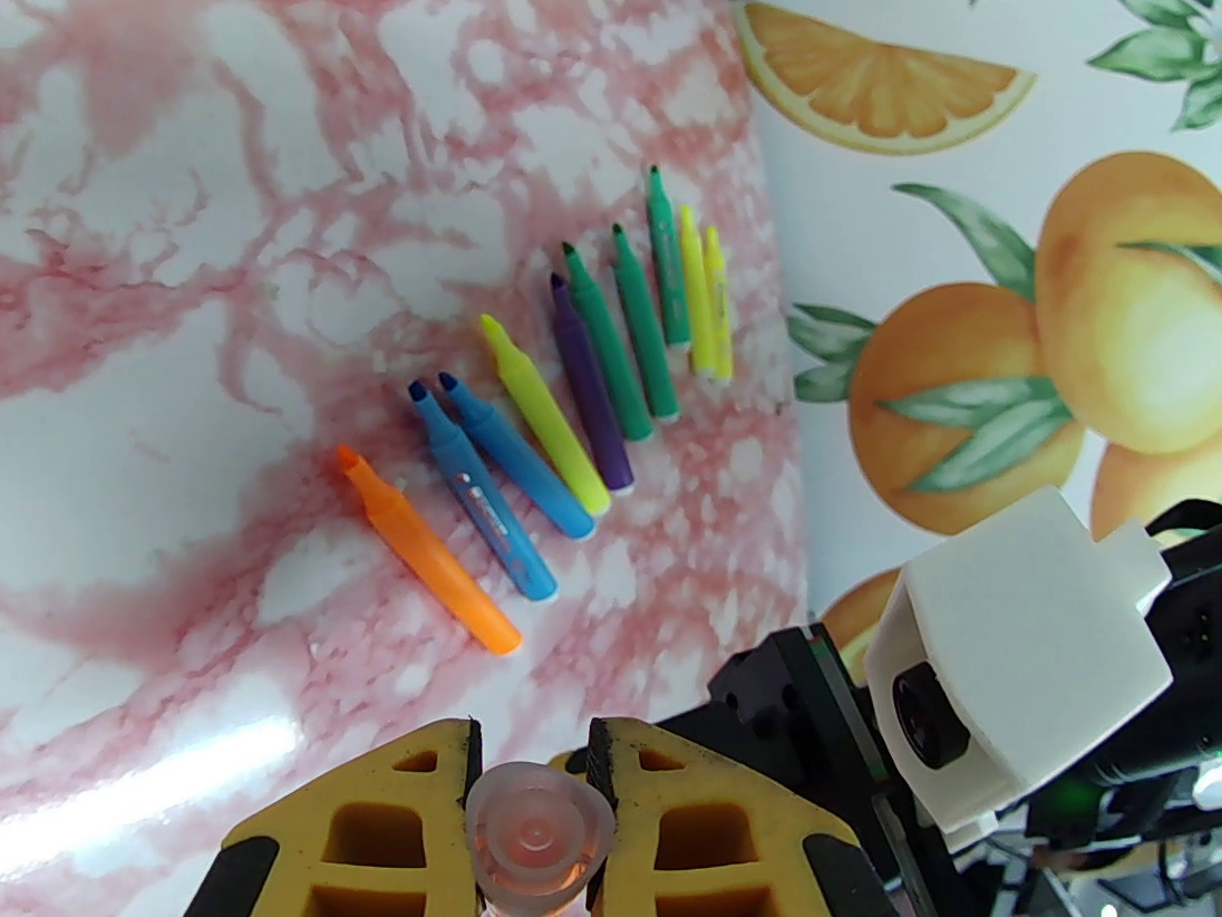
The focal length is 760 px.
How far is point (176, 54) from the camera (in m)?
0.20
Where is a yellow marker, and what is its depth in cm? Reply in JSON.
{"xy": [522, 378], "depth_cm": 32.7}
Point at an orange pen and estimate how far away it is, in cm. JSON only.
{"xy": [393, 518], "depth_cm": 25.5}
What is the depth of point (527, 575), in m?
0.32
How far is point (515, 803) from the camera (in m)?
0.07
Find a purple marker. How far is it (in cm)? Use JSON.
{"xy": [576, 350], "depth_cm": 37.2}
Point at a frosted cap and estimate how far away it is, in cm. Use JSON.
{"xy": [536, 827], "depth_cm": 6.6}
